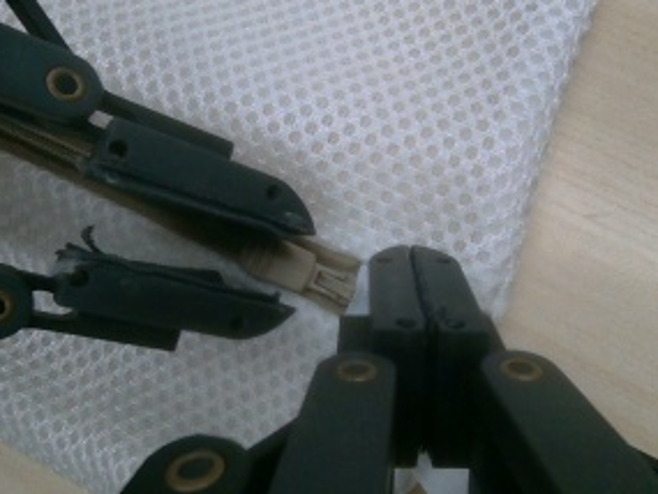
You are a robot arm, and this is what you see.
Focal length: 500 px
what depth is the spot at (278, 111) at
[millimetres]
Roughly 122 millimetres.

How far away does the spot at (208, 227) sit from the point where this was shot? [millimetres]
Looks like 121 millimetres.

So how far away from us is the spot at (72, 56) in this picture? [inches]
The camera is 3.3 inches from the spot at (72, 56).

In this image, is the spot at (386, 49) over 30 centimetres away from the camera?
no

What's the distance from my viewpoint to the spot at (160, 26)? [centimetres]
Close to 13.3 centimetres.

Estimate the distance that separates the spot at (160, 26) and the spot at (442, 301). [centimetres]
approx 10.7 centimetres

